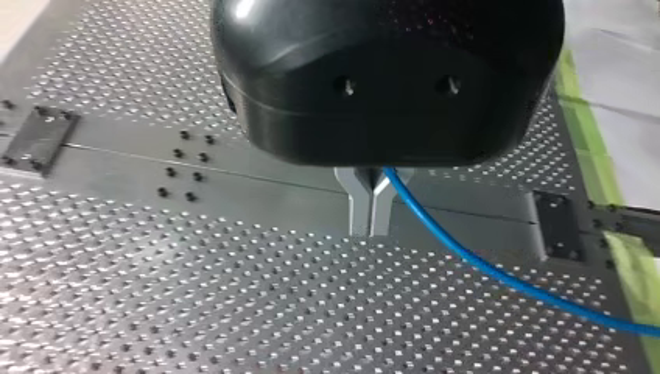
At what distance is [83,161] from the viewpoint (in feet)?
1.776

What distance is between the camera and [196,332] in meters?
0.447

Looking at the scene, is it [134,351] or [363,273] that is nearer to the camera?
[134,351]

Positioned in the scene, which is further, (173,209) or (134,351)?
(173,209)

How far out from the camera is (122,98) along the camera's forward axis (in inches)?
23.91

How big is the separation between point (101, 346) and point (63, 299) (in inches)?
2.43

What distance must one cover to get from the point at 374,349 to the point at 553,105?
19.78 inches

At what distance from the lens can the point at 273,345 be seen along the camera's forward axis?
451mm

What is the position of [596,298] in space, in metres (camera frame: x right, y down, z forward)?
(0.298, 0.110, 0.541)

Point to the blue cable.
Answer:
(500, 273)

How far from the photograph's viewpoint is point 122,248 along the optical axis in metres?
0.486

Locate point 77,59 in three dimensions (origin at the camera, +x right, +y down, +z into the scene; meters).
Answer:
(-0.346, -0.190, 0.636)

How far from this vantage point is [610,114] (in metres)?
0.749

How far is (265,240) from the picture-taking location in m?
0.517

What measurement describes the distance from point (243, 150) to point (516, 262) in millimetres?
353

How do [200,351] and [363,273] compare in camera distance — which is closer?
[200,351]

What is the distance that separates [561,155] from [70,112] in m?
0.650

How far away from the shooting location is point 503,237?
1.871ft
